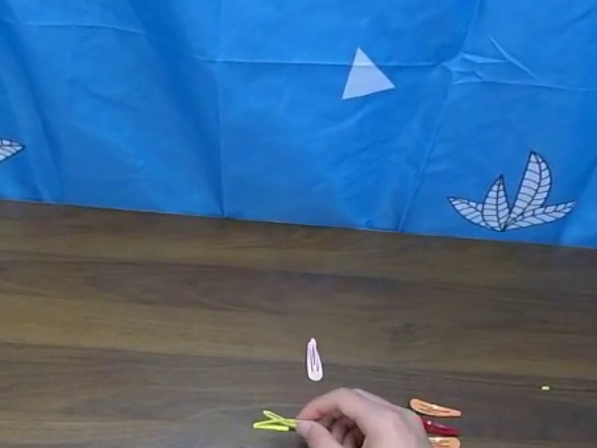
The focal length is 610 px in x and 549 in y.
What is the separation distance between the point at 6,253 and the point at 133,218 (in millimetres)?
139

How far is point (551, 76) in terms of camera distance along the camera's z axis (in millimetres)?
564

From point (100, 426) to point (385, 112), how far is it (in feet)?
1.350

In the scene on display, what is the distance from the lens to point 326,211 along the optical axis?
0.690 m

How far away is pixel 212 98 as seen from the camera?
570 millimetres

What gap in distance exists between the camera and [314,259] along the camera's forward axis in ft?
2.180

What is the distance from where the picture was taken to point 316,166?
642 millimetres

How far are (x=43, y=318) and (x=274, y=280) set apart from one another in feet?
0.742

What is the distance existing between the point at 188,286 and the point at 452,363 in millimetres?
276

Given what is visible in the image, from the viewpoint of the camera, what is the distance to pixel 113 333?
56.2cm

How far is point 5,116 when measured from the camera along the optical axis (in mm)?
627

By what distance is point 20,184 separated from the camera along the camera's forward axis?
0.688m

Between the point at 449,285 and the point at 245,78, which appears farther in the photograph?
the point at 449,285

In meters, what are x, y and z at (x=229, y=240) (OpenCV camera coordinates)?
(-0.077, 0.022, 0.685)

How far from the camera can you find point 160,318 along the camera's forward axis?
580 mm

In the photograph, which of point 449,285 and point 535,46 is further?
point 449,285

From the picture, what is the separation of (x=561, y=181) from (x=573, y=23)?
0.192m

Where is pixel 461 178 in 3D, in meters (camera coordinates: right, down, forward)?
(0.176, -0.054, 0.658)

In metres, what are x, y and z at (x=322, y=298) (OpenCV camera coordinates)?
(0.025, 0.085, 0.616)

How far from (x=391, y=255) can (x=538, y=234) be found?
7.12 inches
